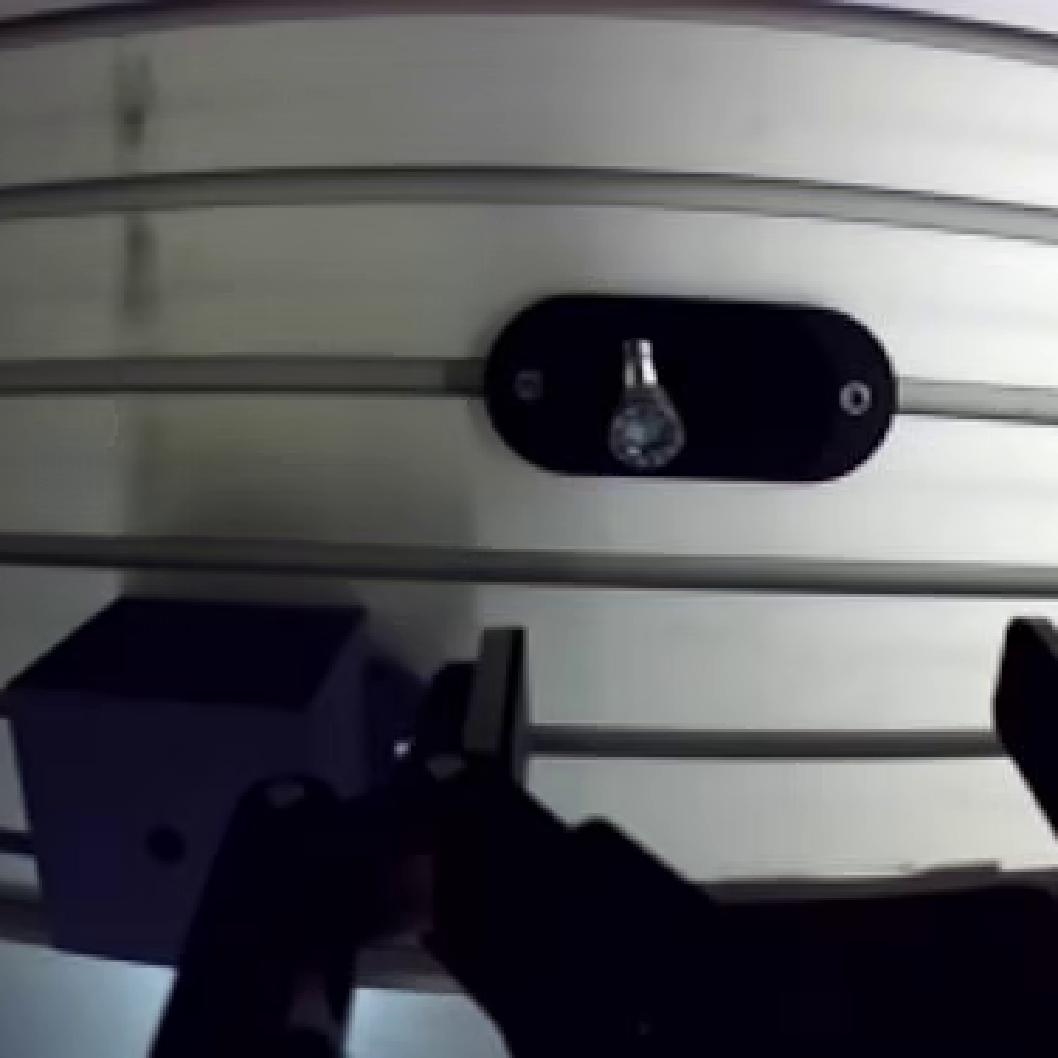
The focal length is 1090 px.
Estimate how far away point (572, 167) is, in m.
0.263
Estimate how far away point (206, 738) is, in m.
0.224
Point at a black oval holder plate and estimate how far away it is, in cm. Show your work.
Location: (761, 361)
Opposite edges: (484, 381), (895, 397)
Size in the image = sqrt((895 - 484)^2 + (397 - 381)^2) = 411 px
Real size: about 10.4 cm
Depth = focal length * real size / size in the image = 1090 * 10.4 / 411 = 27.6 cm
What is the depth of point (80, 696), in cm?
22.2
